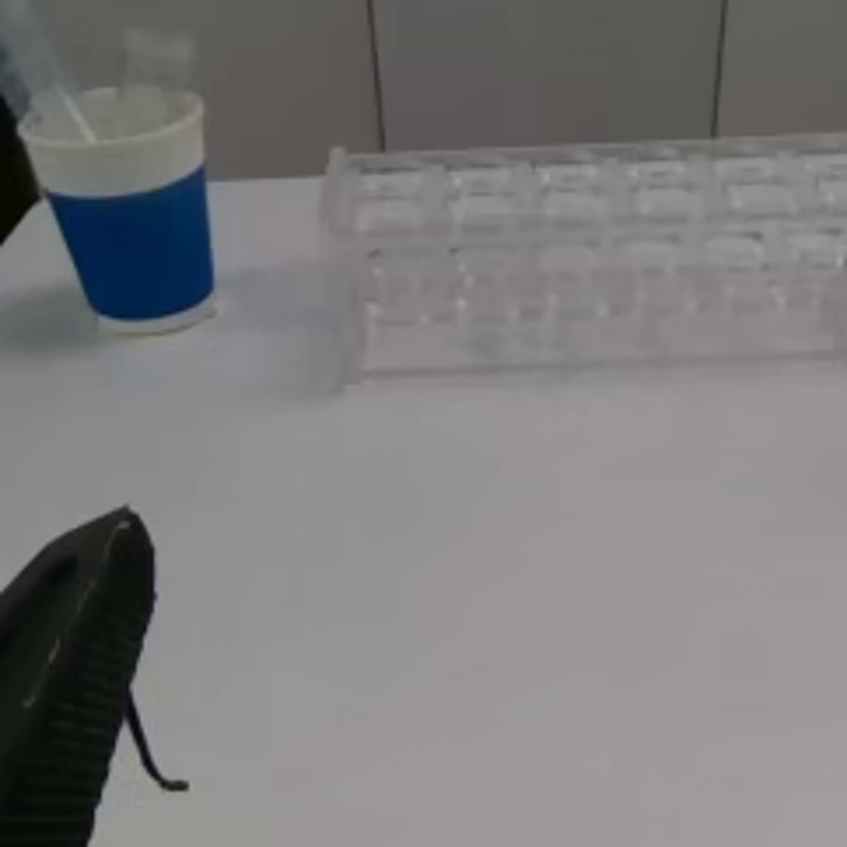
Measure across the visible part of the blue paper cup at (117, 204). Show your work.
Actual span ~ 10.6 cm
Endpoints: (109, 88), (126, 329)
Span in pixels = sqrt((126 - 109)**2 + (329 - 88)**2) = 242 px
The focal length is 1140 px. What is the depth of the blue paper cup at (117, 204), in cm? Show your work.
Depth = focal length * actual span / span in pixels = 1140 * 10.6 / 242 = 49.9 cm
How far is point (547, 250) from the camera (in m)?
0.45
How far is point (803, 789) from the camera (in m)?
0.31
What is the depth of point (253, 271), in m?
0.57
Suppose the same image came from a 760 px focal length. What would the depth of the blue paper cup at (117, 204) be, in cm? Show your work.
Depth = focal length * actual span / span in pixels = 760 * 10.6 / 242 = 33.3 cm
